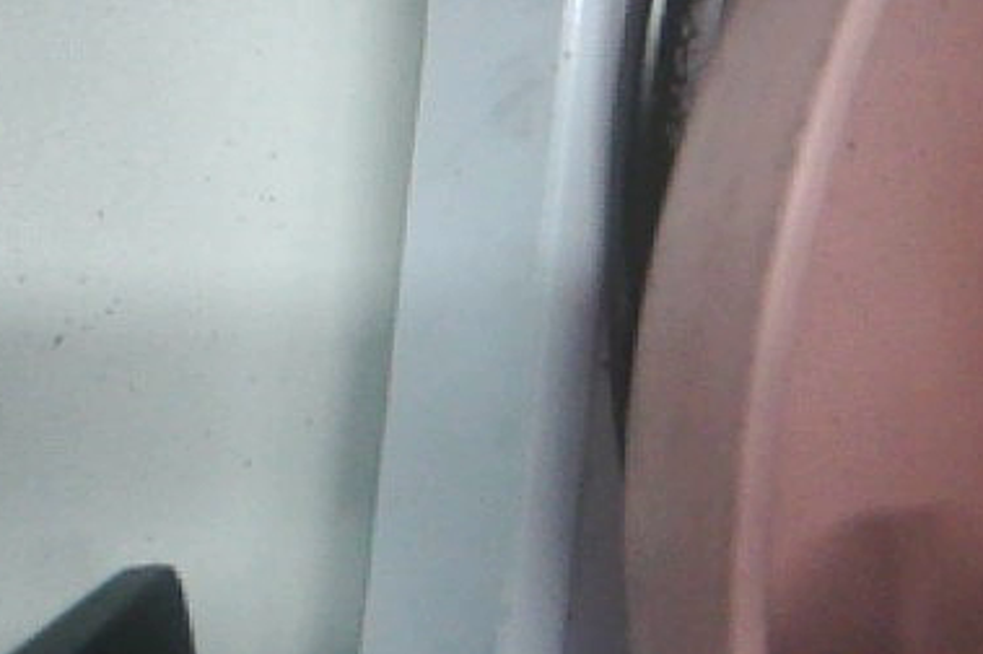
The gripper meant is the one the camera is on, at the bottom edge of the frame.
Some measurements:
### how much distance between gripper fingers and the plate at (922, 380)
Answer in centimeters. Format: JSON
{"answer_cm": 4.8}

